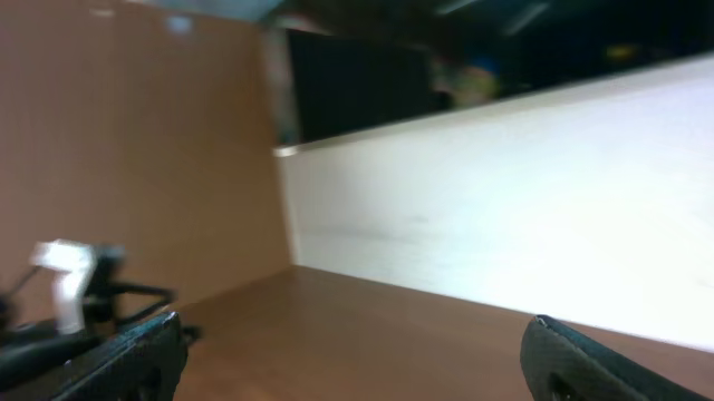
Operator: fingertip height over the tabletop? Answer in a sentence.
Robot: The drop is 0.279 m.
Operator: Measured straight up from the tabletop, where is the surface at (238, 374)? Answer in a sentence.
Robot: Its height is 0.000 m.
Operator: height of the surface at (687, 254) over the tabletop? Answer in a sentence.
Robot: It's 0.129 m up.
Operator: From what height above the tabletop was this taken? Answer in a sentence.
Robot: It's 0.324 m up.
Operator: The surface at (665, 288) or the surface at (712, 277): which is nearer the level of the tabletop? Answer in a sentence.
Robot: It's the surface at (665, 288).
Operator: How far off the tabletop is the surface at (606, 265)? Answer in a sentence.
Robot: Its height is 0.101 m.
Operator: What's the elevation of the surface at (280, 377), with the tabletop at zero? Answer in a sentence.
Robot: It's 0.000 m up.
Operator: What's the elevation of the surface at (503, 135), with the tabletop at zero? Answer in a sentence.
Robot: It's 0.323 m up.
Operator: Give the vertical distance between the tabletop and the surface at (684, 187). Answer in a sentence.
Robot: It's 0.221 m up.
